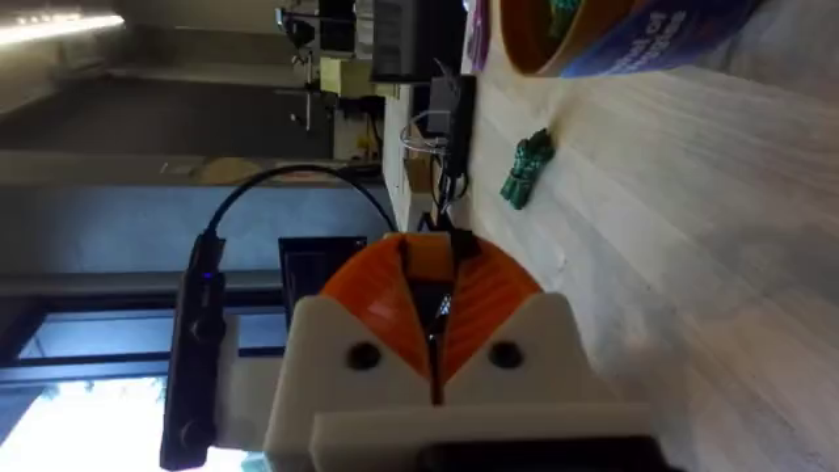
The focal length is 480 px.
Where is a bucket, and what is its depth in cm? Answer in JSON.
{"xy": [631, 37], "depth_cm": 25.4}
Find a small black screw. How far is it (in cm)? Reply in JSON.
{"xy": [505, 353], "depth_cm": 12.5}
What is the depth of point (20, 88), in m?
4.944
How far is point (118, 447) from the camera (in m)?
2.809
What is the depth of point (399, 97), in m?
2.700
